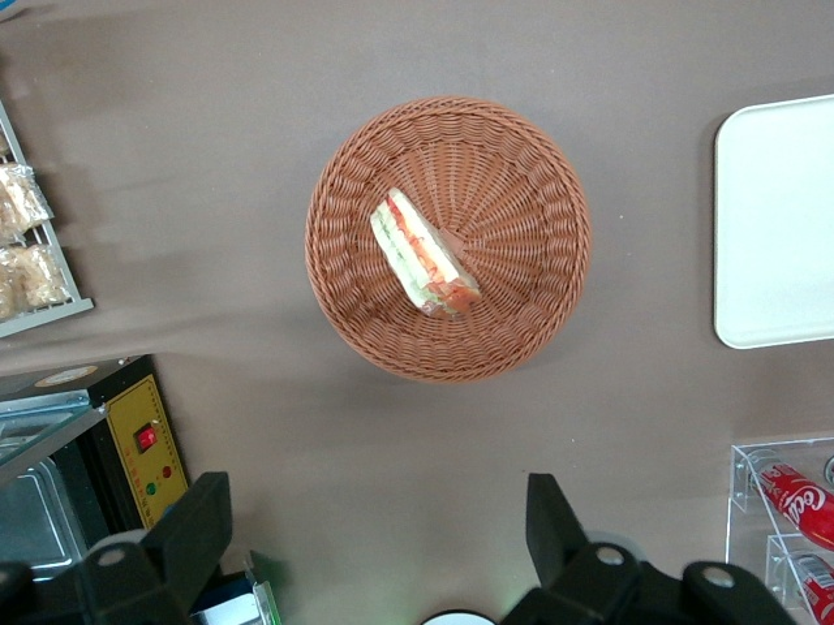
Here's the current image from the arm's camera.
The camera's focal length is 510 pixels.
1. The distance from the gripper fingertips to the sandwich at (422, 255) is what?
roughly 0.328 meters
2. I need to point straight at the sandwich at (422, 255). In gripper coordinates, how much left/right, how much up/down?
right 0.016 meters and up 0.059 meters
